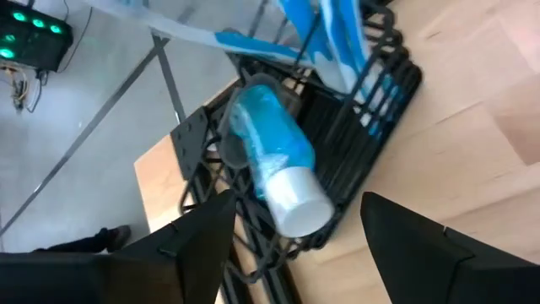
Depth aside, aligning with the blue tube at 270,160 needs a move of 0.011 metres left and 0.010 metres up.
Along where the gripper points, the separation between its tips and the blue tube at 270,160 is 0.019 metres.
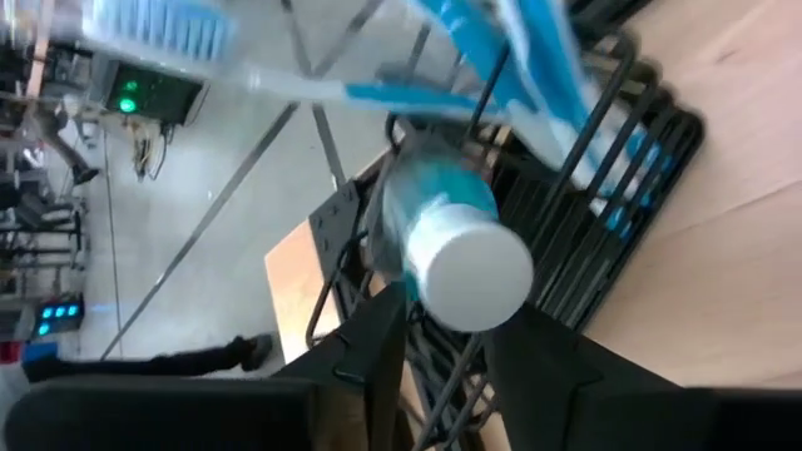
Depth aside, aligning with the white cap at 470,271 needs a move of 0.002 metres right and 0.023 metres up.
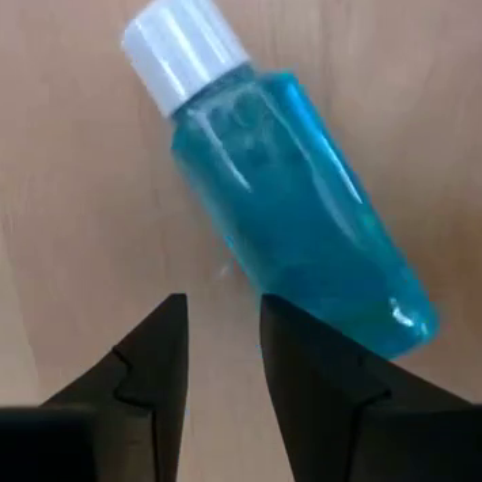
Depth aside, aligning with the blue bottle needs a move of 0.010 metres right and 0.029 metres up.
